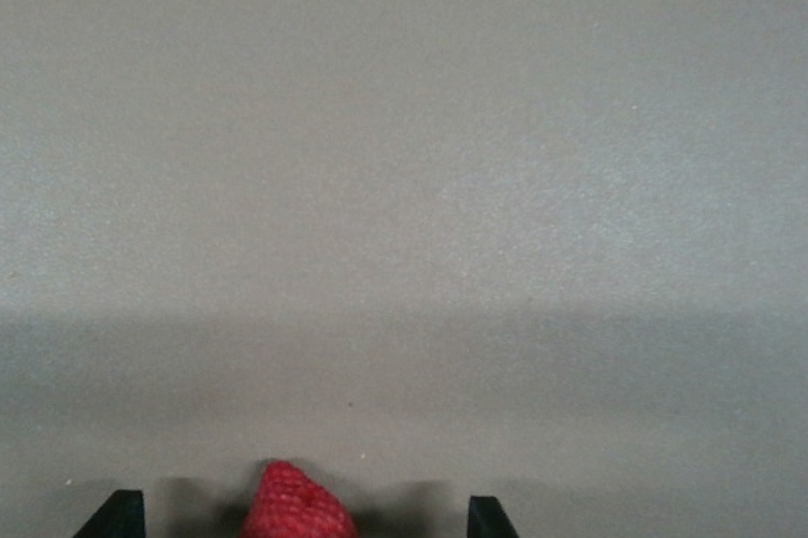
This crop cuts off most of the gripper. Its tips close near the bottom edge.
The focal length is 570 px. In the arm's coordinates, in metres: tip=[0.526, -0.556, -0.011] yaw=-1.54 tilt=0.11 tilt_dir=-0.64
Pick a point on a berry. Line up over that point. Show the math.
Berry: at (296, 537)
Spot straight below the gripper: (306, 528)
Error right in the image ≈ -0.003 m
Error up in the image ≈ 0.009 m
Image right, in the arm's axes = (cos(yaw), sin(yaw)) = (cos(-1.54), sin(-1.54)) = (0.031, -1.000)
Image up, in the arm's axes = (-sin(yaw), cos(yaw)) = (1.000, 0.031)
Move = error right × image right + error up × image up = -0.003 × (0.031, -1.000) + 0.009 × (1.000, 0.031) = (0.009, 0.003) m
New position = tip + move = (0.526, -0.556) + (0.009, 0.003) = (0.535, -0.553) m
Length of the move = √(0.009² + 0.003²) = 0.009 m
Lined up before moving (within 0.02 m)? 0.009 < 0.02, so yes
